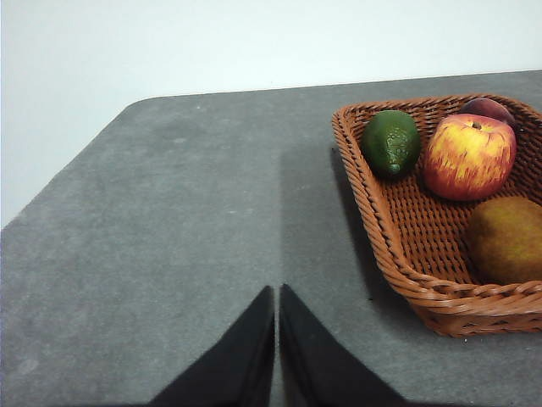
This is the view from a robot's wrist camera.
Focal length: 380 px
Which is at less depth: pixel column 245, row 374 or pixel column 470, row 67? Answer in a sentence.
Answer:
Between pixel column 470, row 67 and pixel column 245, row 374, the nearer to the camera turns out to be pixel column 245, row 374.
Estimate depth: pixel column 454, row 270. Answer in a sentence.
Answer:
Measured from the camera, pixel column 454, row 270 is 10.8 inches away.
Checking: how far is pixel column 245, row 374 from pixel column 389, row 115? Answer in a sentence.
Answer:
Going straight from pixel column 245, row 374 to pixel column 389, row 115 covers 13.4 inches.
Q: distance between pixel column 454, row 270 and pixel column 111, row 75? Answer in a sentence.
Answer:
Pixel column 454, row 270 and pixel column 111, row 75 are 25.4 inches apart.
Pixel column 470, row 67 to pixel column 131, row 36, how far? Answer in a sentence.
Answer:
The distance from pixel column 470, row 67 to pixel column 131, row 36 is 23.4 inches.
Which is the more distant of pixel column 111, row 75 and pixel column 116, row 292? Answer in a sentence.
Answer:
In terms of distance to the camera, between pixel column 111, row 75 and pixel column 116, row 292 the larger belongs to pixel column 111, row 75.
